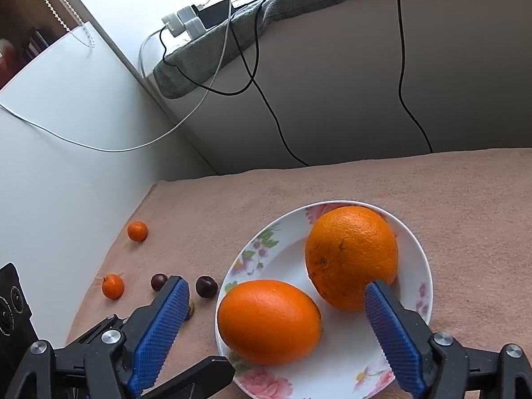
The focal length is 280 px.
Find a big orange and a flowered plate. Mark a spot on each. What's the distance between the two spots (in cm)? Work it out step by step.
Big orange: at (351, 246), depth ≈ 16.5 cm
Flowered plate: at (345, 369), depth ≈ 16.4 cm
Offset in the image plane ≈ 8.8 cm
Depth offset = 16.5 − 16.4 = 0.1 cm
Total distance = √(offset in the image plane² + depth offset²) = √(8.8² + 0.1²) = 8.8 cm
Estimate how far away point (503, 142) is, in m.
0.311
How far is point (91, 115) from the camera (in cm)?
42.8
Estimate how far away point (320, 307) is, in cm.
21.6
